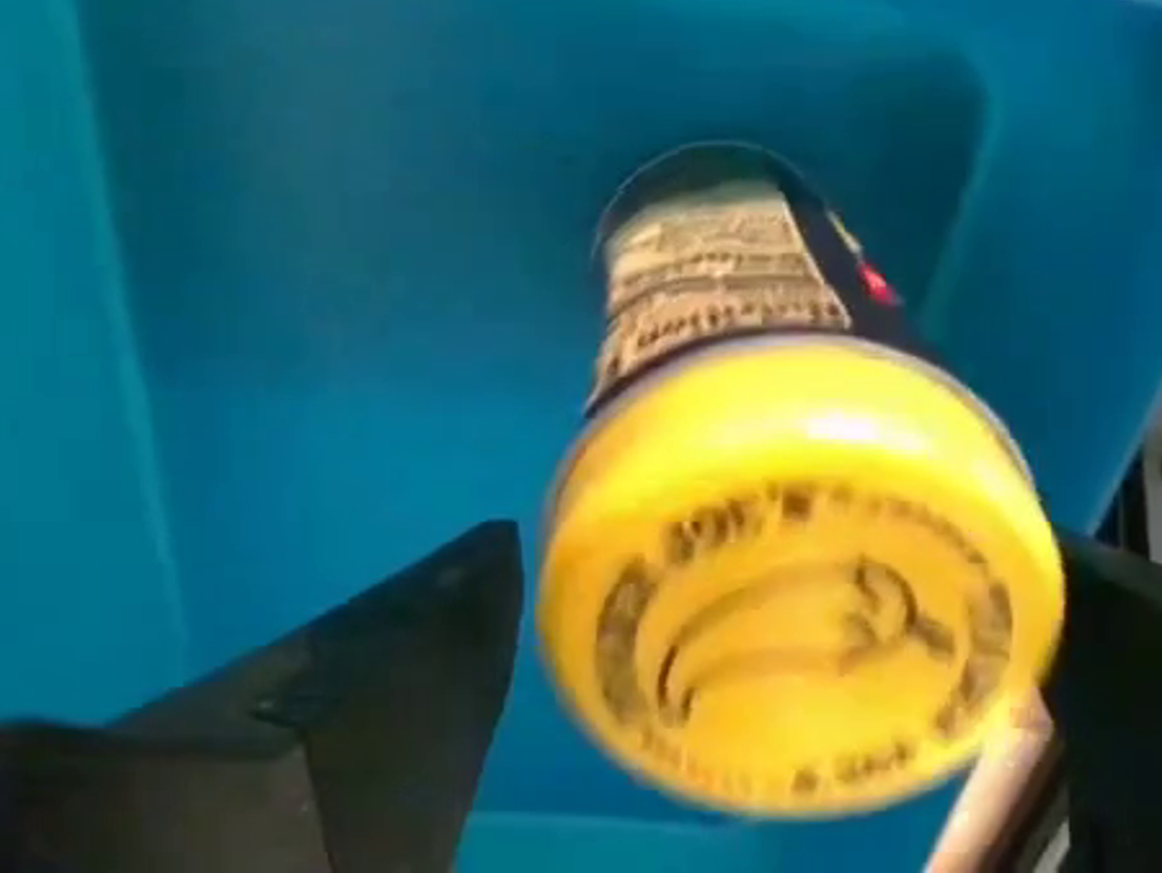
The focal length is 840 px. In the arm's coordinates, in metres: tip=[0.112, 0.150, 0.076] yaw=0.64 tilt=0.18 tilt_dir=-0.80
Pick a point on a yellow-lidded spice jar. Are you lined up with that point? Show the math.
Yellow-lidded spice jar: pixel (796, 600)
Going straight down, the gripper lands at: (775, 554)
Error right in the picture ≈ -0.002 m
Error up in the picture ≈ 0.022 m, after correcting for the viewing angle (in raw pixels, the point is below the landing spot)
Picture right, in the arm's axes = (cos(yaw), sin(yaw)) = (cos(0.64), sin(0.64)) = (0.802, 0.597)
Picture up, in the arm's axes = (-sin(yaw), cos(yaw)) = (-0.597, 0.802)
Move = error right × picture right + error up × picture up = -0.002 × (0.802, 0.597) + 0.022 × (-0.597, 0.802) = (-0.015, 0.016) m
Target = tip + move = (0.112, 0.150) + (-0.015, 0.016) = (0.097, 0.166) m
Distance to move = √((-0.015)² + 0.016²) = 0.022 m
Lined up (within 0.02 m)? 0.022 ≥ 0.02, so no
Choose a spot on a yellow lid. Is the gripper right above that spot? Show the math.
Yellow lid: pixel (631, 641)
Going straight down, the gripper lands at: (775, 554)
Error right in the picture ≈ -0.017 m
Error up in the picture ≈ 0.018 m, after correcting for the viewing angle (in raw pixels, the point is below the landing spot)
Picture right, in the arm's axes = (cos(yaw), sin(yaw)) = (cos(0.64), sin(0.64)) = (0.802, 0.597)
Picture up, in the arm's axes = (-sin(yaw), cos(yaw)) = (-0.597, 0.802)
Move = error right × picture right + error up × picture up = -0.017 × (0.802, 0.597) + 0.018 × (-0.597, 0.802) = (-0.024, 0.004) m
Target = tip + move = (0.112, 0.150) + (-0.024, 0.004) = (0.088, 0.154) m
Distance to move = √((-0.024)² + 0.004²) = 0.024 m
Lined up (within 0.02 m)? 0.024 ≥ 0.02, so no
